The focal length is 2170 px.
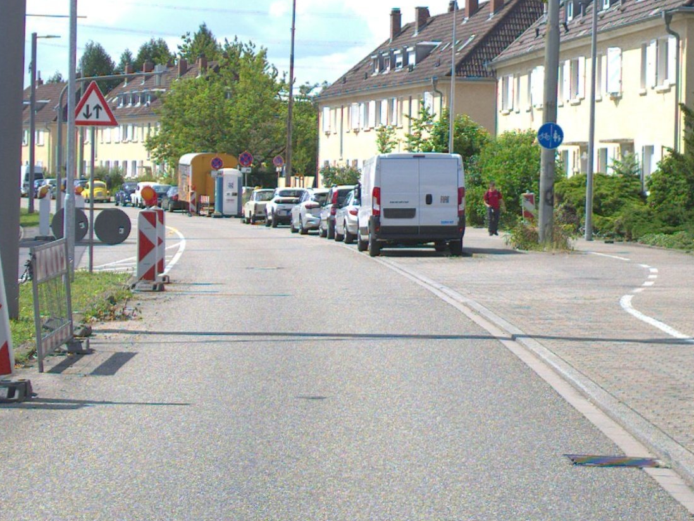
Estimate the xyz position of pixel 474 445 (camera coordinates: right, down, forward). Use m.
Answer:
(0.75, 1.08, 12.77)

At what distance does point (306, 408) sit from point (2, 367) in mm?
4138

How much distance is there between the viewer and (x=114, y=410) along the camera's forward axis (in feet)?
49.4

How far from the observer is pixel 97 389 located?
1679 cm

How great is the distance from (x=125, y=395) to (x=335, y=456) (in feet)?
14.3

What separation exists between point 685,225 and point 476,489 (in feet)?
142

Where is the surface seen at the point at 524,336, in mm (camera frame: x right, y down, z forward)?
(1777, 752, 21704)

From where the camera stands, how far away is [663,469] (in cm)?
1201

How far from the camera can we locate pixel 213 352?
20408mm

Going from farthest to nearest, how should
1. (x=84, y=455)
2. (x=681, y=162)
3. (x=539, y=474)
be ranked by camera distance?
(x=681, y=162)
(x=84, y=455)
(x=539, y=474)

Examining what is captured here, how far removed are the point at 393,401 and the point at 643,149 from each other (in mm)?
49665

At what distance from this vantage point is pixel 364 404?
15142mm

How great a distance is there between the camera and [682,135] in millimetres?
59427

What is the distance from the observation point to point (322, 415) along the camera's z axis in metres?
14.4

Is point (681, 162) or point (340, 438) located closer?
point (340, 438)

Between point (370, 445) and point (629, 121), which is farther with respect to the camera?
point (629, 121)

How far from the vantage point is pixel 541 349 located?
20207mm

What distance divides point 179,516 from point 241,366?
875 cm

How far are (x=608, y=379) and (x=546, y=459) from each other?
473cm

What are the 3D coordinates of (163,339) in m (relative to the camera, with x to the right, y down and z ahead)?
(-1.87, 0.80, 22.09)

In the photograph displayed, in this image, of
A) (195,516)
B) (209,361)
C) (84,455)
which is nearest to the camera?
(195,516)

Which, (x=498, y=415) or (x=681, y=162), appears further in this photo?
(x=681, y=162)

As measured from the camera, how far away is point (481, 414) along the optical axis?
14615 millimetres
